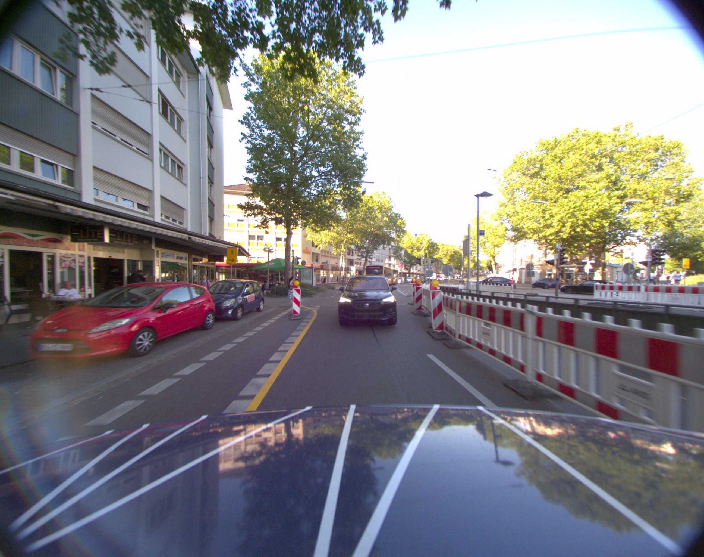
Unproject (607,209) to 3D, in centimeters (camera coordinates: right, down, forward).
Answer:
(3222, -906, 3139)

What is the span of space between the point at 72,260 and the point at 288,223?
11.8 m

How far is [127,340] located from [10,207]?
620 centimetres

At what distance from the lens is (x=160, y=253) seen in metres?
13.0

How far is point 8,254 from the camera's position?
7252mm

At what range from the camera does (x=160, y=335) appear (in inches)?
216

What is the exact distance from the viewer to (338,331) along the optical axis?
7763 millimetres

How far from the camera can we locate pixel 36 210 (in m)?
7.02

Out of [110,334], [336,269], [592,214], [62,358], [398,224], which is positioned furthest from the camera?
[336,269]

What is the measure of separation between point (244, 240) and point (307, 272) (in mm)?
18692

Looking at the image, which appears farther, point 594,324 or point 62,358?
point 594,324

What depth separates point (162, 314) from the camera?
17.9 ft

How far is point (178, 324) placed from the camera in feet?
19.9

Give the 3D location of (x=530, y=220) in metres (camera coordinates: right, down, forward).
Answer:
(23.01, -7.82, 32.21)

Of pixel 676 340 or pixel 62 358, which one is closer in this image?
pixel 676 340

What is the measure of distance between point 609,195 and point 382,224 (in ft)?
104

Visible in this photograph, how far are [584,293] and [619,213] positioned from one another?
23543 mm

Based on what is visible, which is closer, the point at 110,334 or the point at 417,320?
the point at 110,334

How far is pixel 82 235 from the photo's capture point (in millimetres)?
8542

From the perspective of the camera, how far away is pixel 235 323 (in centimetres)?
899

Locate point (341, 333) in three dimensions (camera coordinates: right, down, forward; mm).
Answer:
(-359, 1587, 7494)

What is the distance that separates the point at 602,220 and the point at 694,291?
26.1 m

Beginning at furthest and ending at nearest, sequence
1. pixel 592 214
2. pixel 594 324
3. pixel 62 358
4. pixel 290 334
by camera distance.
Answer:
pixel 592 214 → pixel 290 334 → pixel 594 324 → pixel 62 358
